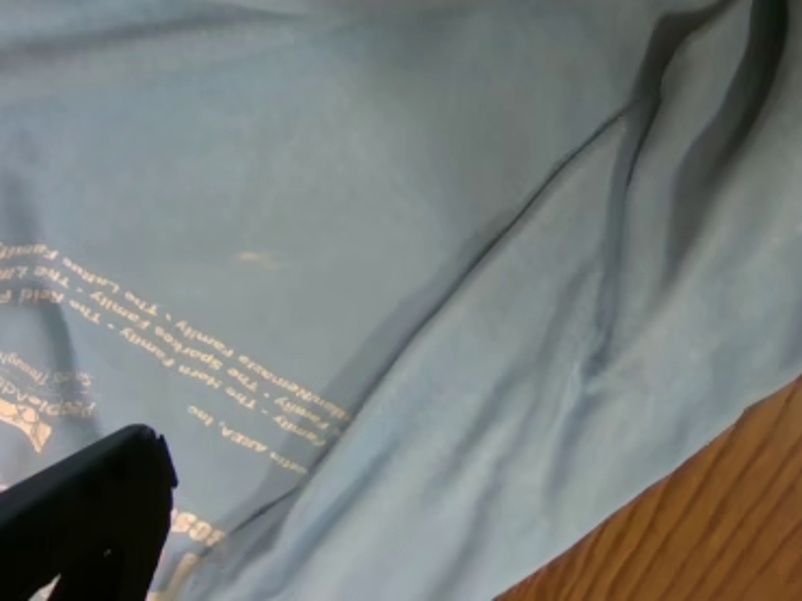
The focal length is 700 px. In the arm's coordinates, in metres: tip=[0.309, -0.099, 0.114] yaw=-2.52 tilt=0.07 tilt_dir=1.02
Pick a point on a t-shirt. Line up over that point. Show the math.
T-shirt: pixel (388, 150)
Going straight down, the gripper lands at: (524, 143)
Error right in the image ≈ -0.040 m
Error up in the image ≈ -0.003 m
Image right, in the arm's axes = (cos(yaw), sin(yaw)) = (cos(-2.52), sin(-2.52)) = (-0.813, -0.582)
Image up, in the arm's axes = (-sin(yaw), cos(yaw)) = (0.582, -0.813)
Move = error right * image right + error up * image up = -0.040 * (-0.813, -0.582) + (-0.003) * (0.582, -0.813) = (0.031, 0.026) m
New position = tip + move = (0.309, -0.099) + (0.031, 0.026) = (0.340, -0.073) m
Length of the move = sqrt(0.031^2 + 0.026^2) = 0.040 m
Lined up before the move (within 0.02 m)? 0.040 >= 0.02, so no
